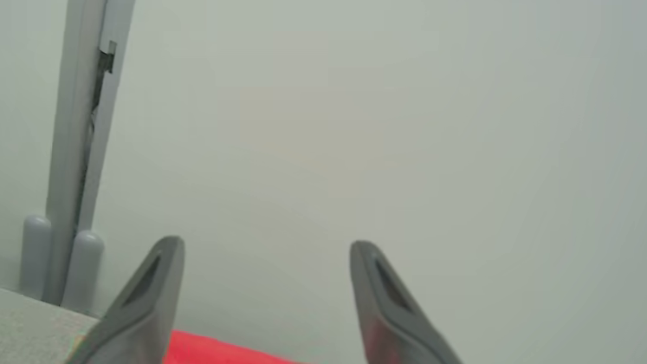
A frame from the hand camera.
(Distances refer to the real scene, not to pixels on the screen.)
<question>So how far is the spot at [637, 334] from the spot at [102, 230]?</question>
<answer>The spot at [637, 334] and the spot at [102, 230] are 32.0 inches apart.</answer>
<question>So how far is the spot at [93, 139] from the spot at [264, 150]?</question>
<answer>The spot at [93, 139] and the spot at [264, 150] are 8.4 inches apart.</answer>
<question>So how far is the spot at [227, 190] from the spot at [492, 46]?</question>
<answer>The spot at [227, 190] and the spot at [492, 46] are 13.4 inches apart.</answer>
<question>I want to know how far the spot at [508, 308] is from the camera.</question>
<answer>The camera is separated from the spot at [508, 308] by 25.2 inches.</answer>
<question>Which of these two is further from the camera: the spot at [227, 190], the spot at [637, 334]?</question>
<answer>Comparing how far the spot at [227, 190] and the spot at [637, 334] are from the camera, the farther is the spot at [637, 334].</answer>
<question>camera to the spot at [492, 46] distance pls</question>
<answer>Looking through the camera, the spot at [492, 46] is about 19.2 inches away.</answer>
<question>what is distance of the spot at [93, 139] to the camera</question>
<answer>Measured from the camera, the spot at [93, 139] is 19.8 inches away.</answer>
